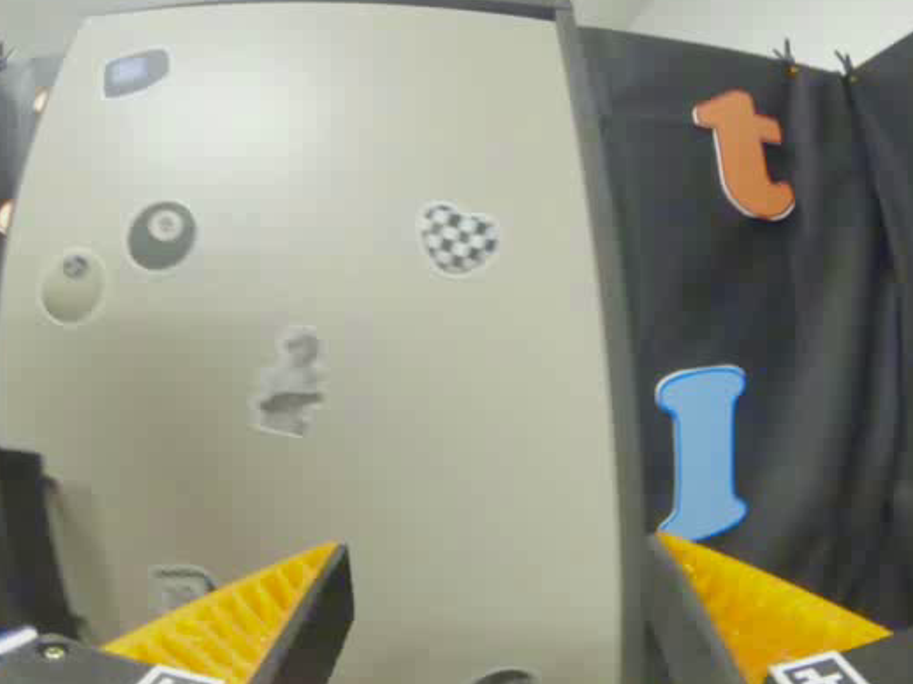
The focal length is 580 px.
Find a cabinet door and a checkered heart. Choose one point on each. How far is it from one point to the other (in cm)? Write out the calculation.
Cabinet door: at (345, 456), depth ≈ 30.2 cm
Checkered heart: at (458, 238), depth ≈ 35.7 cm
Difference in the image plane ≈ 15.6 cm
Depth difference = 35.7 - 30.2 = 5.5 cm
Total distance = √(difference in the image plane² + depth difference²) = √(15.6² + 5.5²) = 16.5 cm
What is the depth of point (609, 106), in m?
0.975
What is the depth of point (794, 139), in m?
1.018
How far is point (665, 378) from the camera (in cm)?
89.0
